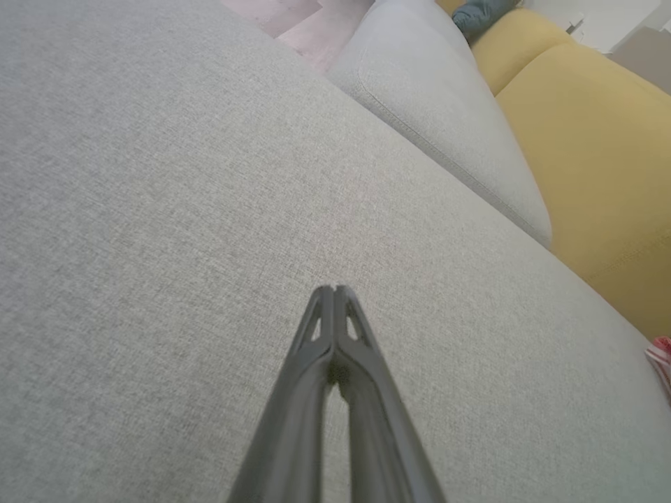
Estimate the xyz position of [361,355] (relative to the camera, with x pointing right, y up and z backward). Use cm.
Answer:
(0.6, -2.3, -7.4)

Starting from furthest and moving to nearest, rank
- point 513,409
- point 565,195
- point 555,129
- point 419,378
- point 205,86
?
point 555,129, point 565,195, point 205,86, point 513,409, point 419,378

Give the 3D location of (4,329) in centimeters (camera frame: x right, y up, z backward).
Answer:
(-11.6, -2.7, -11.3)

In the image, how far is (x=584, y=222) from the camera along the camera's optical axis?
2.423 ft

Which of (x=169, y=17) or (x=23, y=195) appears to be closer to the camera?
(x=23, y=195)

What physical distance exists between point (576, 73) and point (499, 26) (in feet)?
3.593

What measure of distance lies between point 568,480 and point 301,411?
260mm

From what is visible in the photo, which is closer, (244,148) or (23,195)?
(23,195)

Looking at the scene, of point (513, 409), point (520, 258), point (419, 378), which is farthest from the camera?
point (520, 258)

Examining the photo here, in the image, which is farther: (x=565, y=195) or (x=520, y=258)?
(x=565, y=195)

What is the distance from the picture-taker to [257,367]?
15.3 centimetres

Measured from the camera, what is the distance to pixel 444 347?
0.731 feet

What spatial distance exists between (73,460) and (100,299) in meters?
0.058

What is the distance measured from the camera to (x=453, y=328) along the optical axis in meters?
0.238

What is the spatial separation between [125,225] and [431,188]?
0.287 meters

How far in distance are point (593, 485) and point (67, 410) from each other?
0.324 metres

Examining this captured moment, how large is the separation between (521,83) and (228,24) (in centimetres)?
140.0

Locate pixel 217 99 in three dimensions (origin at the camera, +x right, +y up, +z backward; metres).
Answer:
(-0.084, 0.108, -0.245)

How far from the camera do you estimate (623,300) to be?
677 millimetres

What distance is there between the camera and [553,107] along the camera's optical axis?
3.558ft

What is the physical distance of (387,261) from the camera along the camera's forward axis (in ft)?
0.784

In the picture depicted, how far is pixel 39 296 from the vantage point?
0.406 feet

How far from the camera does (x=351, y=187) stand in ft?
0.877
